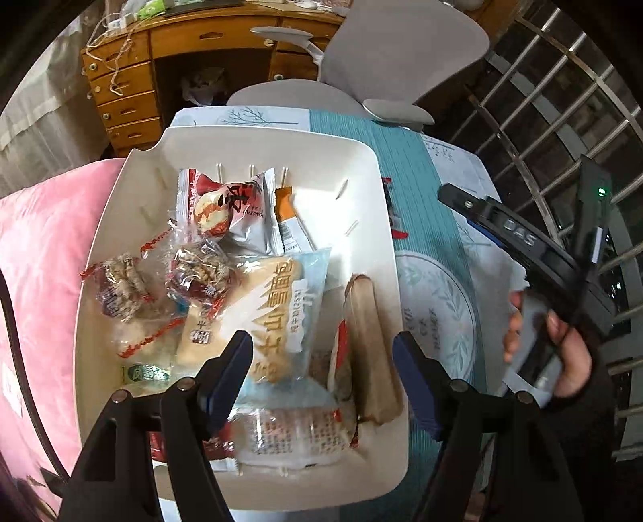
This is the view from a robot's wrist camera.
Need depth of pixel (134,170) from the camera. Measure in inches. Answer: 6.8 in
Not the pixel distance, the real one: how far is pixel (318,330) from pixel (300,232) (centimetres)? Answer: 9.9 cm
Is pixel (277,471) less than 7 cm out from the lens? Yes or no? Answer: no
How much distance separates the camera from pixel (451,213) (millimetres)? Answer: 353 mm
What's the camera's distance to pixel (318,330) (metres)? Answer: 0.232 m
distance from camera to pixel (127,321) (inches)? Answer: 5.2 in
